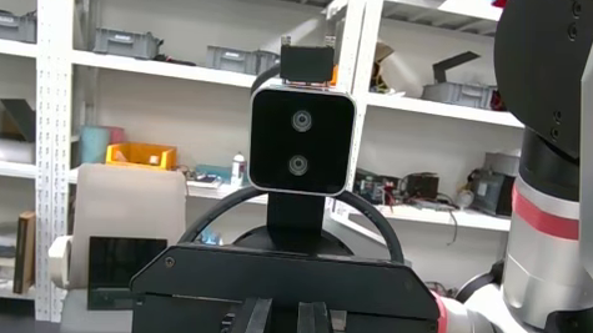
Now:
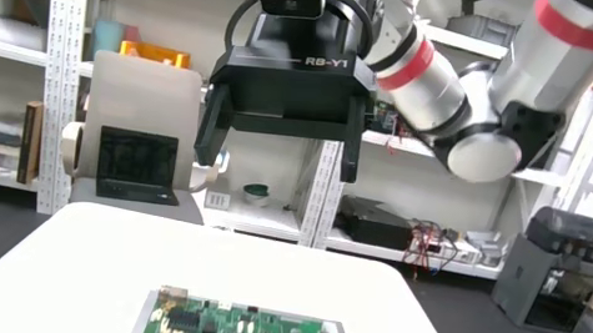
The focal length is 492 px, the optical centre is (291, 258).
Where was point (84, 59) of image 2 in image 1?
[72, 166]
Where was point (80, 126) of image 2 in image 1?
[68, 240]
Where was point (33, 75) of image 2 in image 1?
[24, 185]
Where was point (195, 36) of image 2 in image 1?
[179, 130]
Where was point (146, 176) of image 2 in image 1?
hidden
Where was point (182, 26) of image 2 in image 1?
[166, 122]
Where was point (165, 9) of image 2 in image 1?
[148, 108]
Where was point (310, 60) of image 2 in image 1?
moved
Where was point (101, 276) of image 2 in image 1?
out of view
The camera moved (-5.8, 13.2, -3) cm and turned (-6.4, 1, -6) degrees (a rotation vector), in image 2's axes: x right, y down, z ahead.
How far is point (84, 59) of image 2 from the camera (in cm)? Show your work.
In image 1: (72, 166)
Lens distortion: small
Corrected for the turn = (72, 166) rotated by (6.4, -1, 6) degrees = (69, 83)
Shift in y = 83 − 59 = 24 px
Pixels from centre = 83 − 258 = -175 px
Depth = (focal length × move down − pixels from centre × move ahead) / shift = (492 × 13.2 − (-175) × (-3)) / 24 = (6494.4 − 525) / 24 = 5969.4 / 24 = 248.7 cm
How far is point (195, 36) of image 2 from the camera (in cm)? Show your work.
In image 1: (179, 130)
Lens distortion: small
Corrected for the turn = (179, 130) rotated by (6.4, -1, 6) degrees = (183, 57)
Shift in y = 57 − 36 = 21 px
Pixels from centre = 57 − 258 = -201 px
Depth = (focal length × move down − pixels from centre × move ahead) / shift = (492 × 13.2 − (-201) × (-3)) / 21 = (6494.4 − 603) / 21 = 5891.4 / 21 = 280.5 cm
